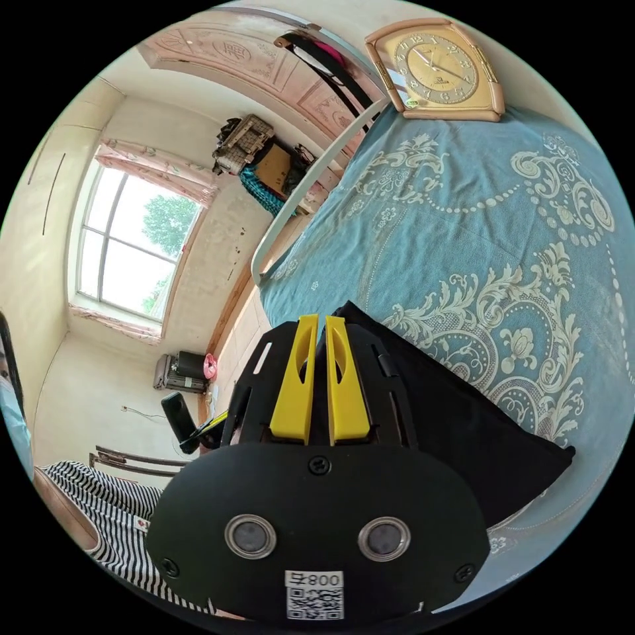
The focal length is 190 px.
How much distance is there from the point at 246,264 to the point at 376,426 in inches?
108.40

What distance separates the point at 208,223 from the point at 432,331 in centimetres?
253.8

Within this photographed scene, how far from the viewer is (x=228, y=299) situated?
8.846 ft

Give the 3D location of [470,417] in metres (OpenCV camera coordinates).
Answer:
(0.164, 0.100, 0.141)

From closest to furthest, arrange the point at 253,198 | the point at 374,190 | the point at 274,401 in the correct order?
the point at 274,401, the point at 374,190, the point at 253,198

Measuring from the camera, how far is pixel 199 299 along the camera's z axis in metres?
2.486

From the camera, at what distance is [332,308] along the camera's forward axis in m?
0.357

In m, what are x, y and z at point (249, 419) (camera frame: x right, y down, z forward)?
(-0.025, 0.036, 0.061)

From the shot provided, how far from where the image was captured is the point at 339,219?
0.418 metres

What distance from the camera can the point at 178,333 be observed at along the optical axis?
2.642m

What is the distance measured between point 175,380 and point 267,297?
3097 mm

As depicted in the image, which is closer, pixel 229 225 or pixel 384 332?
pixel 384 332

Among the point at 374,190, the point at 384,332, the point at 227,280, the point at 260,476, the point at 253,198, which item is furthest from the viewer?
the point at 227,280

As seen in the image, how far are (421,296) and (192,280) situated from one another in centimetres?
282.5

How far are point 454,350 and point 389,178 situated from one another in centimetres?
39.3

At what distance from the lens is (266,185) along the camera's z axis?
4.830 ft

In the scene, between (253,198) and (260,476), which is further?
(253,198)

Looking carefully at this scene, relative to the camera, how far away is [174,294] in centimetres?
226.3

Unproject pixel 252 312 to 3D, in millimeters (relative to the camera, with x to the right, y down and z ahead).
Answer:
(-747, -121, 2080)

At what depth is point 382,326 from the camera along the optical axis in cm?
22.6

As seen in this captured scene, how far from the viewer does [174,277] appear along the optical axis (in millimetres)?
2114

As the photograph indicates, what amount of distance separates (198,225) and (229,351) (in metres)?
1.710

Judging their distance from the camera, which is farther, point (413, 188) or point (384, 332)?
point (413, 188)
